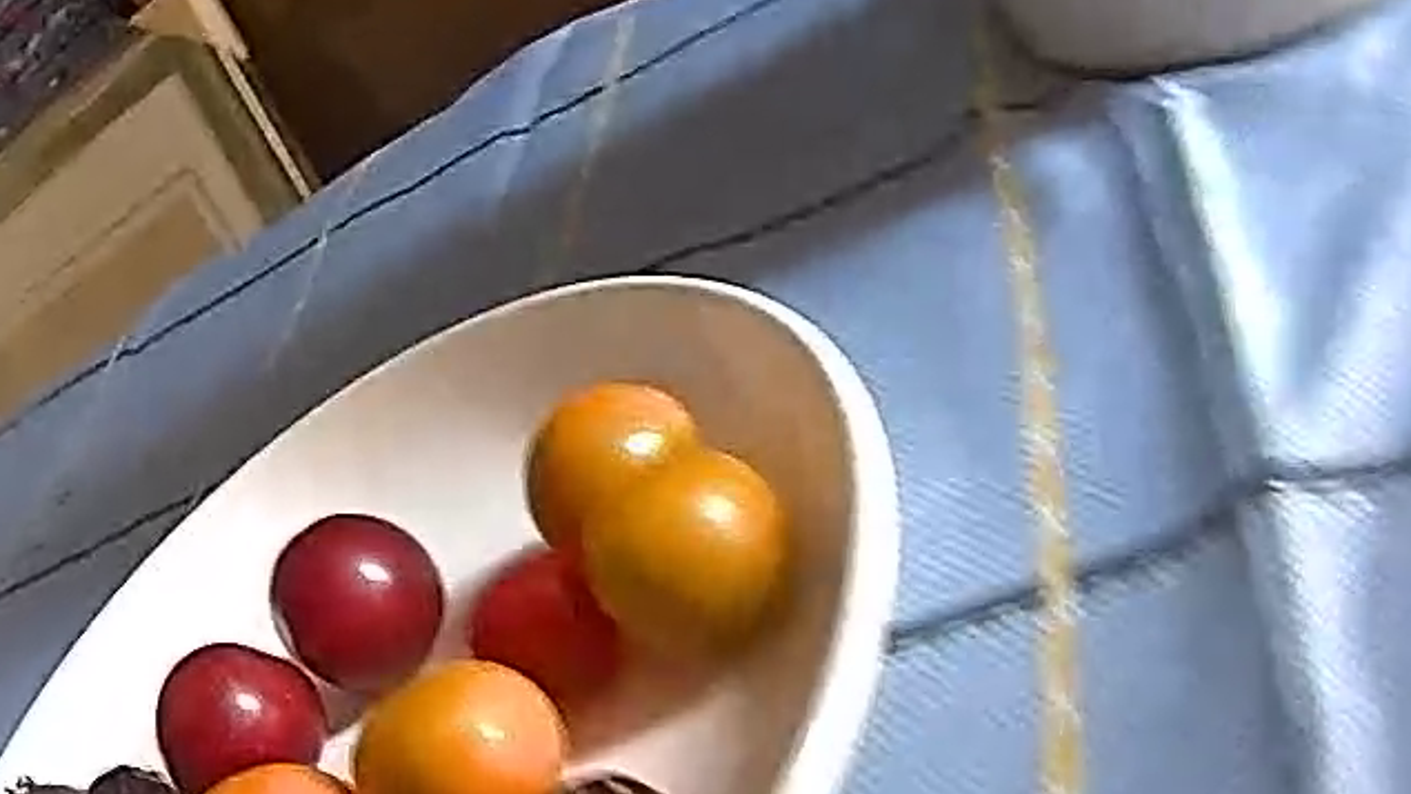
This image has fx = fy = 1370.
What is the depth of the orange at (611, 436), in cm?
27.6
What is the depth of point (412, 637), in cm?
30.2
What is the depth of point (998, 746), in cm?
21.6
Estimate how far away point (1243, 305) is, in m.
0.24
